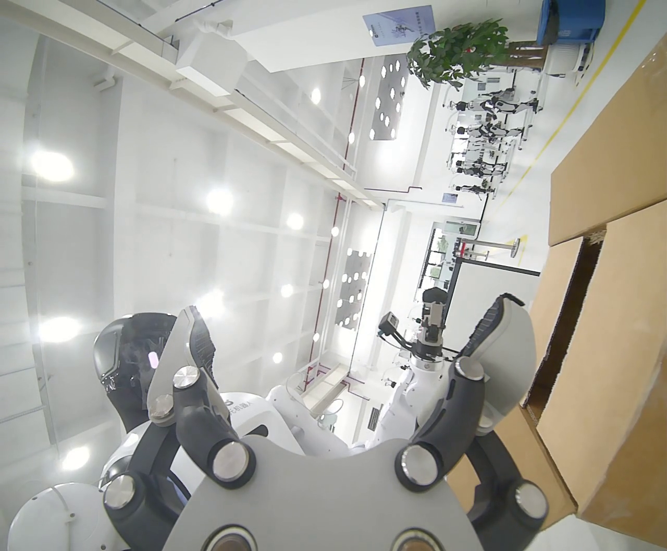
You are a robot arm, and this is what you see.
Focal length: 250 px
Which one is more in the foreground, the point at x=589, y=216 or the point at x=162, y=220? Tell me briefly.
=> That would be the point at x=589, y=216.
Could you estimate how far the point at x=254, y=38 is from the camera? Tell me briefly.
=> That's 3.66 meters.
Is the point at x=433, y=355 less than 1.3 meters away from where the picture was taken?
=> yes
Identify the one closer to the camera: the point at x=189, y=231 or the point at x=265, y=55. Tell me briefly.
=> The point at x=265, y=55 is nearer the lens.
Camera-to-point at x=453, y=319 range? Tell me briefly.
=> It's 0.96 meters away.
